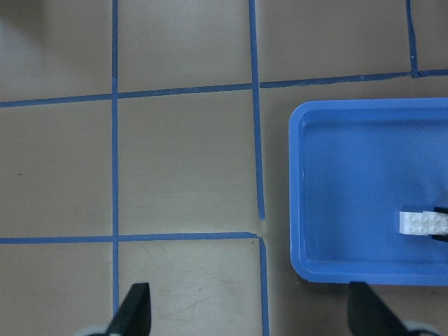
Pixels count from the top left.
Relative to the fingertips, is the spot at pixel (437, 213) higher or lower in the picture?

higher

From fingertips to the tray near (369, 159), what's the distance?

0.402 m

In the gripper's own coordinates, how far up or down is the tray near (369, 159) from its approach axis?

0.037 m up

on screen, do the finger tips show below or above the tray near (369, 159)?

below

